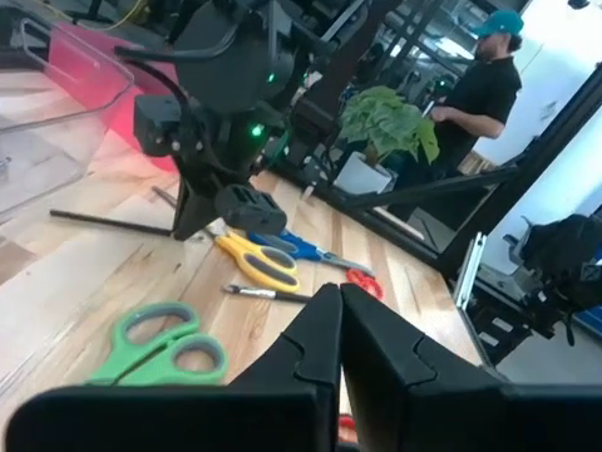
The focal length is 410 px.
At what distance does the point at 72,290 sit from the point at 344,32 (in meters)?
0.28

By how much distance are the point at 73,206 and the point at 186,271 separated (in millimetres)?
114

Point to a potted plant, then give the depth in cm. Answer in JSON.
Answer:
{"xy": [390, 123], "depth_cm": 73.8}

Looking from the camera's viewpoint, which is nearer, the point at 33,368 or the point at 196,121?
the point at 33,368

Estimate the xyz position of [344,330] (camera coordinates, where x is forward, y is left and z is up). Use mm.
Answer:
(86, -9, -22)

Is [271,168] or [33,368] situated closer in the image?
[33,368]

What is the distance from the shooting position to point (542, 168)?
0.69 metres

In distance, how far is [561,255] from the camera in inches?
127.59

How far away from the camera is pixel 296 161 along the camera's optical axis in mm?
740

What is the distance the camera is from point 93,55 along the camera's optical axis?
1.706 feet

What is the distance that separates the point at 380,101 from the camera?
767 millimetres

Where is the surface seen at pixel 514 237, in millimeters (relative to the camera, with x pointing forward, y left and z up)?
(3581, -1909, -107)

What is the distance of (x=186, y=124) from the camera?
0.31m

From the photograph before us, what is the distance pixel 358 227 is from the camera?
2.427 feet

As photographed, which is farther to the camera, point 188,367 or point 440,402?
point 188,367

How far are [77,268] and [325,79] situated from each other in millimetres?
466

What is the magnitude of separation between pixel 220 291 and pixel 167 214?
116mm

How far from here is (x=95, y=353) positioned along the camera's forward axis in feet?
0.84
